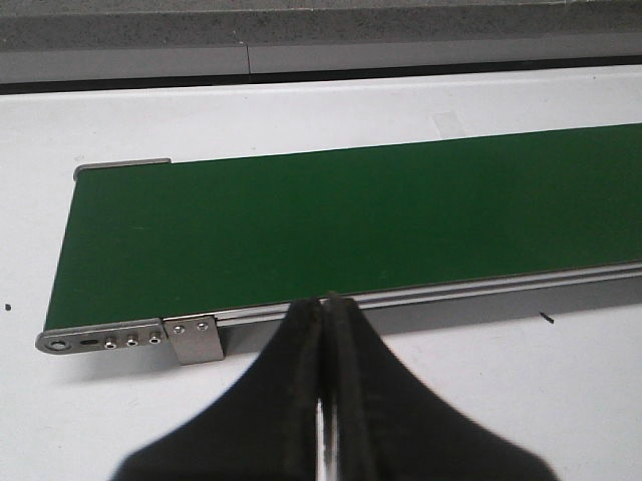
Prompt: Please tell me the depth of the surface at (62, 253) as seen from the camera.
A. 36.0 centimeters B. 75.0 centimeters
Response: A

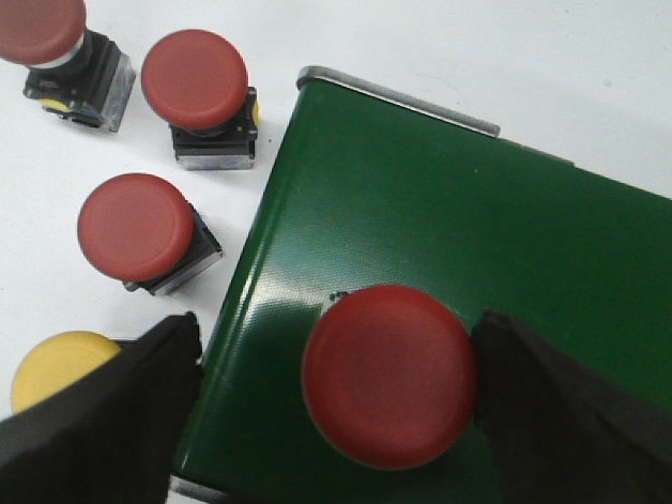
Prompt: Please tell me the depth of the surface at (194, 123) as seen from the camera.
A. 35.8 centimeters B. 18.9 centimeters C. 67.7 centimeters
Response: B

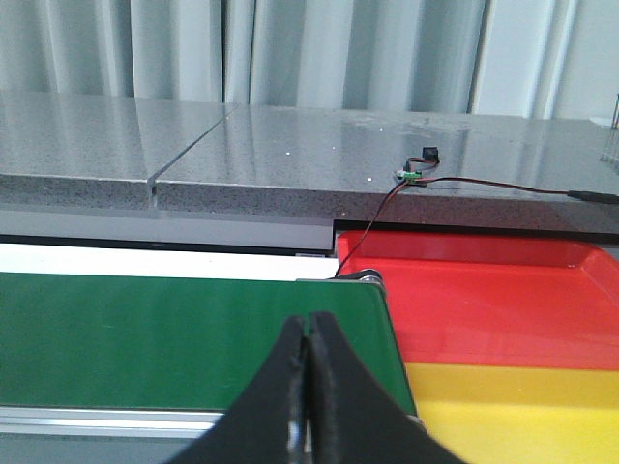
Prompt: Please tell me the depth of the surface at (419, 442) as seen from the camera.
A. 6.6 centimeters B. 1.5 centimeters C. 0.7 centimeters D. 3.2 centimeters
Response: A

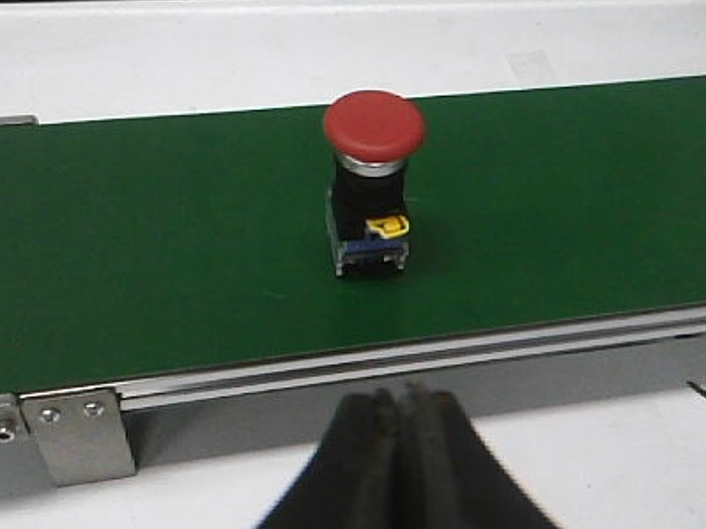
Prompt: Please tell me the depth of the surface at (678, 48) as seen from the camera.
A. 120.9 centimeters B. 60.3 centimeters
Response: B

